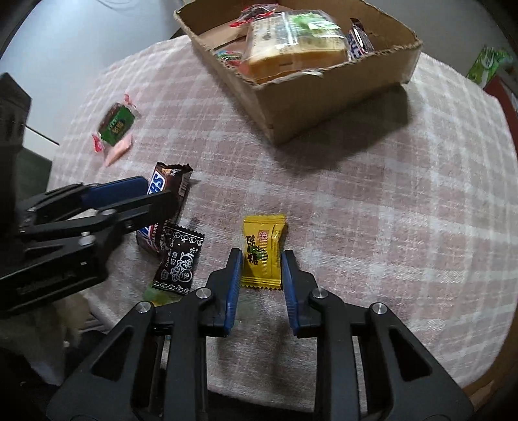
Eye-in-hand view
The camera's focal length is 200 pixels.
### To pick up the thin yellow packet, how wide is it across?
0.8 in.

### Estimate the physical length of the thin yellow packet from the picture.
1.9 in.

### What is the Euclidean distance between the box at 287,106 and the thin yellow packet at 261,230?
3.0 in.

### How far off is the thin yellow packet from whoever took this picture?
4.8 in.

